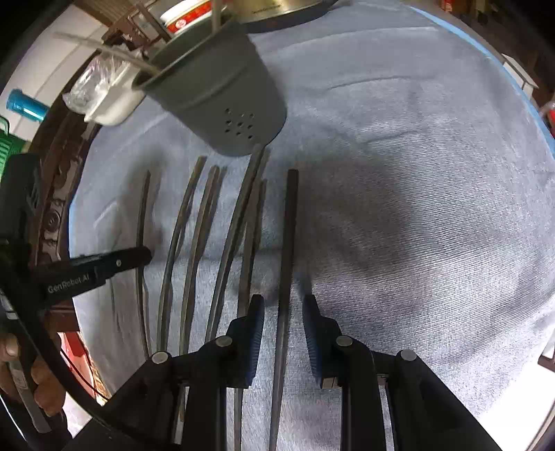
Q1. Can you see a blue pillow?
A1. nope

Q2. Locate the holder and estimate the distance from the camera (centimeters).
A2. (222, 97), 10 cm

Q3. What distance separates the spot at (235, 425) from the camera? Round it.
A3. approximately 13 cm

